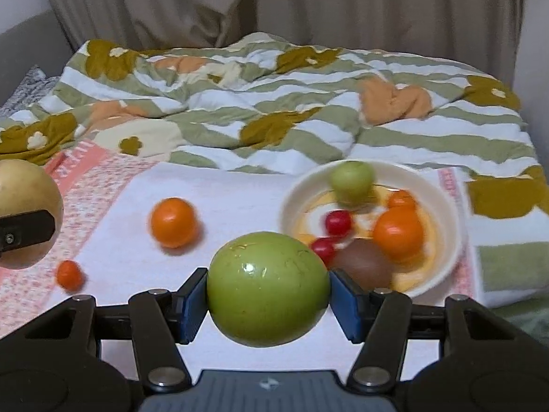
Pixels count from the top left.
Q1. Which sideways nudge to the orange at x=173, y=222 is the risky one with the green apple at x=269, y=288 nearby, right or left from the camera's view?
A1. Right.

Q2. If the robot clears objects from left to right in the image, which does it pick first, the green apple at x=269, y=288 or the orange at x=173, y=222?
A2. The orange.

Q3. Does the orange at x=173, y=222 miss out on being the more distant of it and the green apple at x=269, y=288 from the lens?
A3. No.

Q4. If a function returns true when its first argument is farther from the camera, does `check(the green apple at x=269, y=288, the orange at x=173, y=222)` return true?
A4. No.

